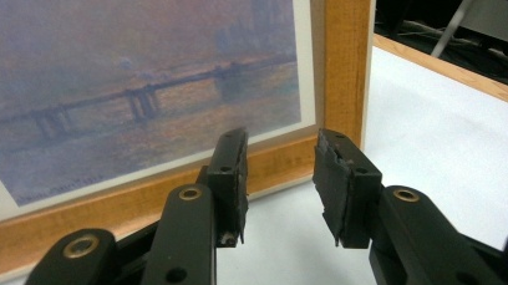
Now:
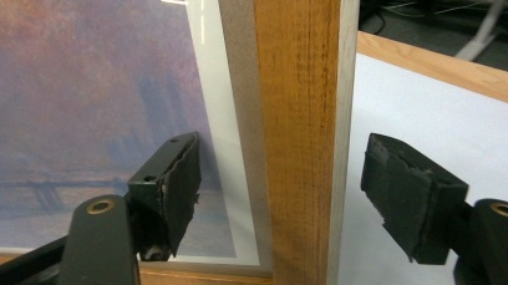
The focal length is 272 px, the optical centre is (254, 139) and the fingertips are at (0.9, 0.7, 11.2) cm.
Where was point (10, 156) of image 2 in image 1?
[111, 62]
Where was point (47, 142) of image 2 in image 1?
[158, 39]
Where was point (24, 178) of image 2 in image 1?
[121, 87]
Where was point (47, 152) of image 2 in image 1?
[155, 51]
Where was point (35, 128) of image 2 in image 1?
[148, 26]
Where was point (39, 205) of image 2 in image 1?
[131, 118]
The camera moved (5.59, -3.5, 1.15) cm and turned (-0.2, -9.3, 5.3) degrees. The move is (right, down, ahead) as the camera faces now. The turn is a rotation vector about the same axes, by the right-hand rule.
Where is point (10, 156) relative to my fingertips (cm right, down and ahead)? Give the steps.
In image 1: (111, 62)
Lens distortion: small
With the camera's turn undone = (111, 62) rotated by (0.2, 9.3, -5.3) degrees = (157, 77)
Disparity in x = 157 - 10 = 147 px
Pixels from centre = 157 - 254 = -97 px
Depth = (focal length * move right - pixels from centre * move ahead) / disparity = (272 * 5.59 - (-97) * 1.15) / 147 = (1520.48 - (-111.55)) / 147 = 1632.03 / 147 = 11.1 cm
Right of the camera = (x - centre x) * depth / focal length = (10 - 254) * 11.1 / 272 = -10.0 cm
Down from the camera = (y - centre y) * depth / focal length = (156 - 139) * 11.1 / 272 = 0.7 cm
From the fingertips = (right, down, depth) - fingertips = (-10.0, 0.7, 11.1) - (0.9, 0.7, 11.2) = (-10.9, 0.0, -0.1) cm
Between the fingers? no
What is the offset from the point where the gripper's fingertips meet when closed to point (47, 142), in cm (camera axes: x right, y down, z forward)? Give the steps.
In image 1: (158, 39)
Lens distortion: small
With the camera's turn undone = (158, 39) rotated by (0.2, 9.3, -5.3) degrees = (197, 49)
Disparity in x = 197 - 47 = 150 px
Pixels from centre = 197 - 254 = -57 px
Depth = (focal length * move right - pixels from centre * move ahead) / disparity = (272 * 5.59 - (-57) * 1.15) / 150 = (1520.48 - (-65.55)) / 150 = 1586.03 / 150 = 10.6 cm
Right of the camera = (x - centre x) * depth / focal length = (47 - 254) * 10.6 / 272 = -8.1 cm
Down from the camera = (y - centre y) * depth / focal length = (142 - 139) * 10.6 / 272 = 0.1 cm
From the fingertips = (right, down, depth) - fingertips = (-8.1, 0.1, 10.6) - (0.9, 0.7, 11.2) = (-9.0, -0.6, -0.6) cm
Between the fingers? no
